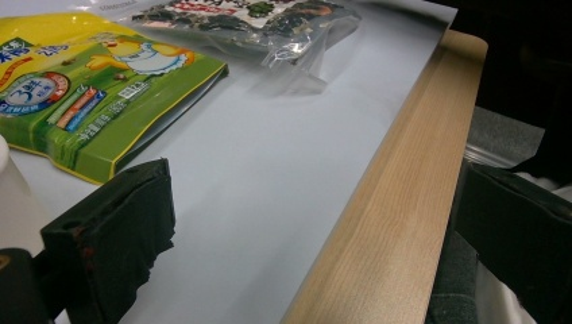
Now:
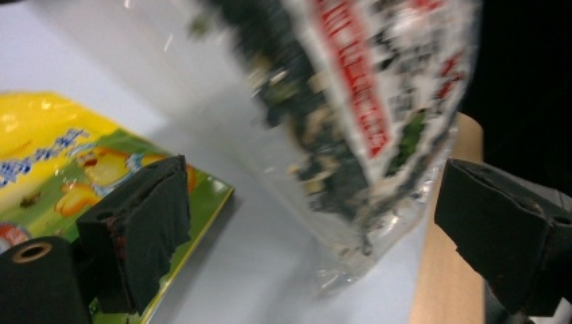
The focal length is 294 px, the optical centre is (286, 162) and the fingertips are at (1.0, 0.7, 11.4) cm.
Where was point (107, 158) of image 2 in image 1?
[125, 43]
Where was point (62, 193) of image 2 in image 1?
[91, 59]
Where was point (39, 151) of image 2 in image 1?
[75, 41]
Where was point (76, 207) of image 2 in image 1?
[100, 66]
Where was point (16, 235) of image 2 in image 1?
[59, 78]
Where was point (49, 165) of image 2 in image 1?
[82, 46]
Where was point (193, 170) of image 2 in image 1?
[192, 53]
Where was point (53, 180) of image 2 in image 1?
[84, 52]
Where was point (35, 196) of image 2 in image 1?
[72, 60]
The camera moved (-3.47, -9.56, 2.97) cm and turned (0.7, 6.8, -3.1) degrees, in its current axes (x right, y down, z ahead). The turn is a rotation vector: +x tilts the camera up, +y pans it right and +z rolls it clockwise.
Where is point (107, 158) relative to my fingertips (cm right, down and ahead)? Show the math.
In image 1: (125, 43)
Lens distortion: small
With the camera's turn undone = (125, 43) rotated by (-0.7, -6.8, 3.1) degrees = (85, 28)
Parallax in y = 28 - 158 = -130 px
Pixels from centre = 28 - 162 = -134 px
Depth = (focal length × move down - pixels from centre × move ahead) / parallax = (294 × (-9.56) - (-134) × 2.97) / (-130) = (-2810.64 - (-397.98)) / (-130) = -2412.66 / (-130) = 18.6 cm
Right of the camera = (x - centre x) × depth / focal length = (107 - 286) × 18.6 / 294 = -11.3 cm
Down from the camera = (y - centre y) × depth / focal length = (158 - 162) × 18.6 / 294 = -0.3 cm
From the fingertips = (right, down, depth) - fingertips = (-11.3, -0.3, 18.6) - (1.0, 0.7, 11.4) = (-12.3, -1.0, 7.2) cm
Would the fingertips close on that exact spot? no
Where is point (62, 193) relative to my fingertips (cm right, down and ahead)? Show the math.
In image 1: (91, 59)
Lens distortion: small
With the camera's turn undone = (91, 59) rotated by (-0.7, -6.8, 3.1) degrees = (44, 41)
Parallax in y = 41 - 193 = -152 px
Pixels from centre = 41 - 162 = -121 px
Depth = (focal length × move down - pixels from centre × move ahead) / parallax = (294 × (-9.56) - (-121) × 2.97) / (-152) = (-2810.64 - (-359.37)) / (-152) = -2451.27 / (-152) = 16.1 cm
Right of the camera = (x - centre x) × depth / focal length = (62 - 286) × 16.1 / 294 = -12.3 cm
Down from the camera = (y - centre y) × depth / focal length = (193 - 162) × 16.1 / 294 = 1.7 cm
From the fingertips = (right, down, depth) - fingertips = (-12.3, 1.7, 16.1) - (1.0, 0.7, 11.4) = (-13.3, 1.0, 4.7) cm
Would the fingertips close on that exact spot? no
